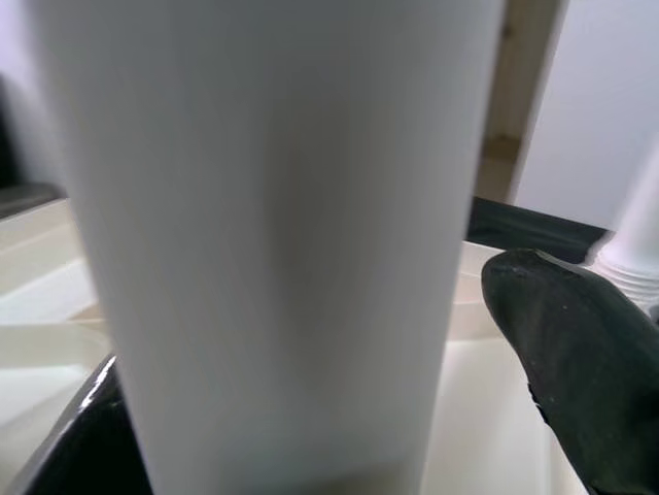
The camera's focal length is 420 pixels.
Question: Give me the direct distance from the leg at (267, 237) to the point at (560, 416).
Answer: 2.3 inches

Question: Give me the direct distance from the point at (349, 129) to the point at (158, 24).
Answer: 0.9 inches

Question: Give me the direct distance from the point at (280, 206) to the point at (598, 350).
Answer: 2.0 inches

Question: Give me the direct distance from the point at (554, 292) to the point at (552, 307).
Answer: 0.1 inches

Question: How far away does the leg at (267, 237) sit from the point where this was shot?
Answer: 1.9 inches

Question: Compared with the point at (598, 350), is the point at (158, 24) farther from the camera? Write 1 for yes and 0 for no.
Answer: 0

